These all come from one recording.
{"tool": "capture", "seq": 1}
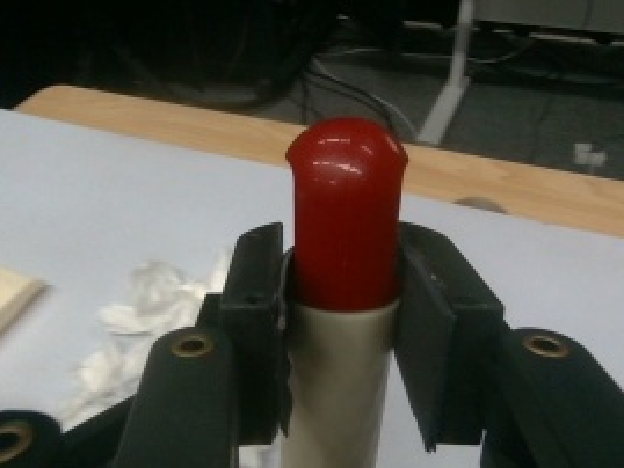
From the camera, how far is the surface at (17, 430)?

5.7 cm.

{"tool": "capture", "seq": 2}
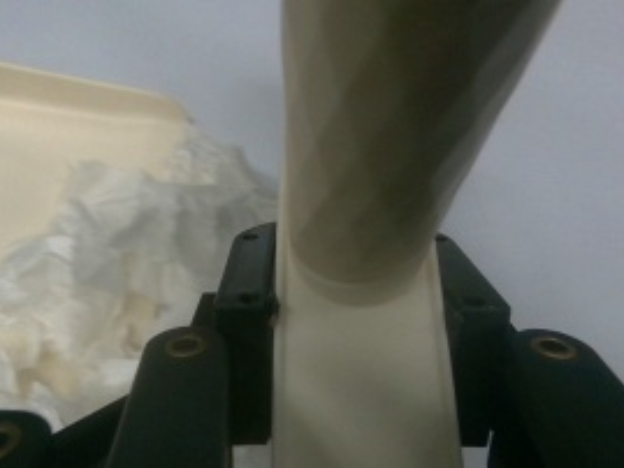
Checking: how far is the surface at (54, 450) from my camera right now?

6.0 cm.

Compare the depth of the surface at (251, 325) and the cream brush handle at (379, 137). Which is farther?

The surface at (251, 325).

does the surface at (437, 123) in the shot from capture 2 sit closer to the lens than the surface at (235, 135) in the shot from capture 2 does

Yes.

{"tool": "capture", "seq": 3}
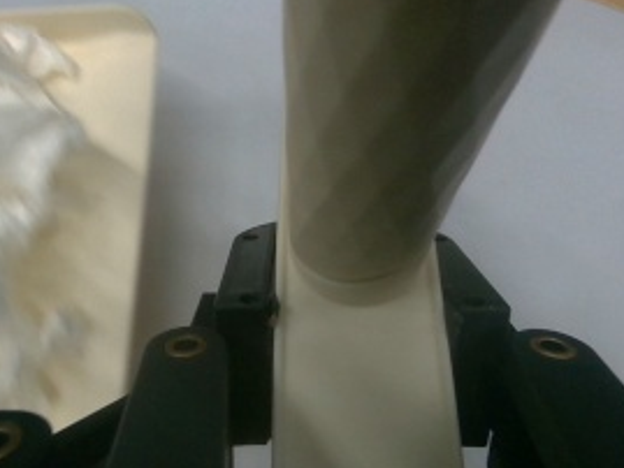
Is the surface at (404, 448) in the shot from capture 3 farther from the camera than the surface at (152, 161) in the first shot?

No.

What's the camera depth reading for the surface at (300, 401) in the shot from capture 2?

7.5 cm.

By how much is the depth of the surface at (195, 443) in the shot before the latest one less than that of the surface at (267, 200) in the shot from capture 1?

36.6 cm.

